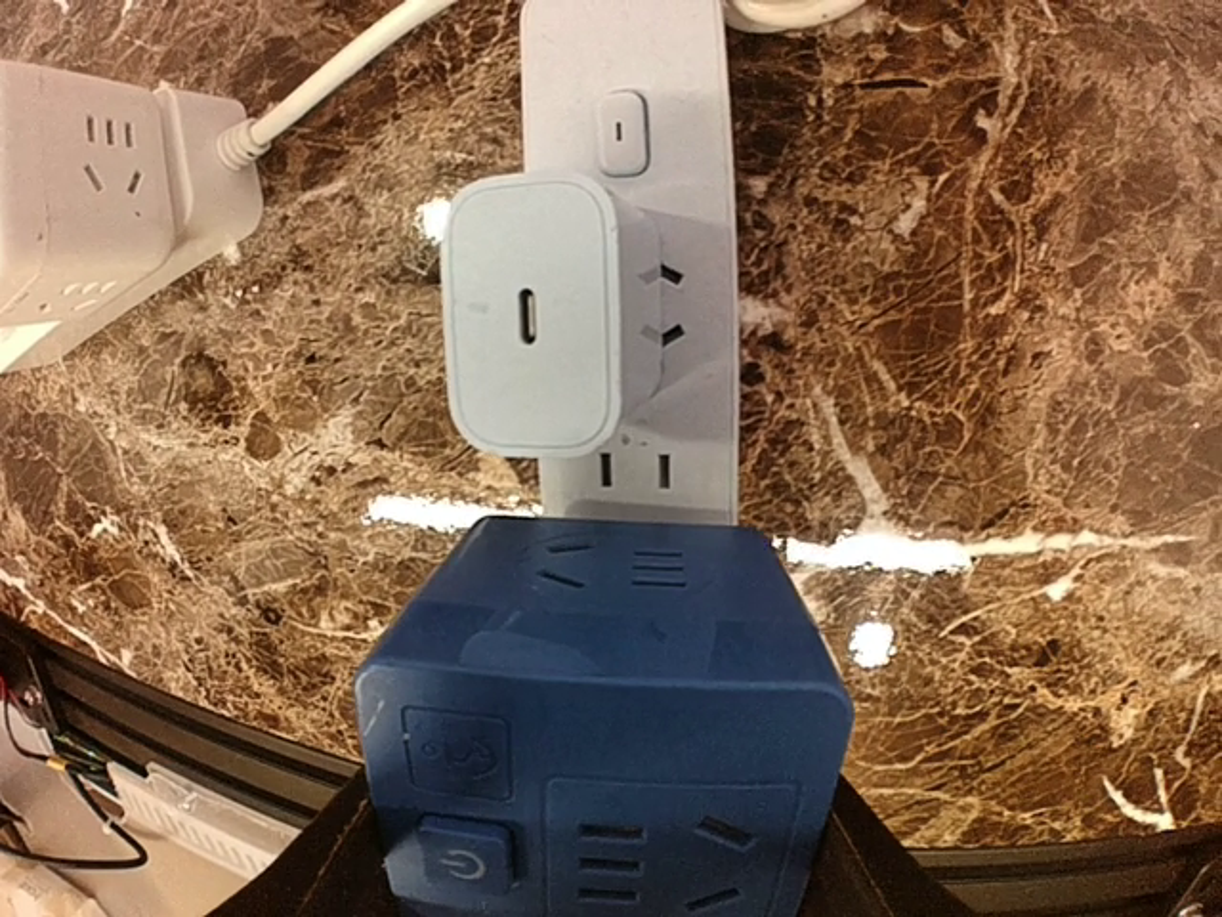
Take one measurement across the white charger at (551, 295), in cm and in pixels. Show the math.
Physical size ≈ 4.1 cm
Edges: (549, 174), (555, 456)
Size in the image = √((555 − 549)² + (456 − 174)²) = 282 px
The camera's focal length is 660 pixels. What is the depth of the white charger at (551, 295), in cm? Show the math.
Distance = focal length × physical size / size in the image = 660 × 4.1 / 282 = 9.6 cm
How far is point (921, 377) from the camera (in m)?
0.14
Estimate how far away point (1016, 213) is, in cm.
12.8
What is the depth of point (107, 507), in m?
0.23
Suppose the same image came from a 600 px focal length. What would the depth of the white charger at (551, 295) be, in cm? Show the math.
Distance = focal length × physical size / size in the image = 600 × 4.1 / 282 = 8.7 cm
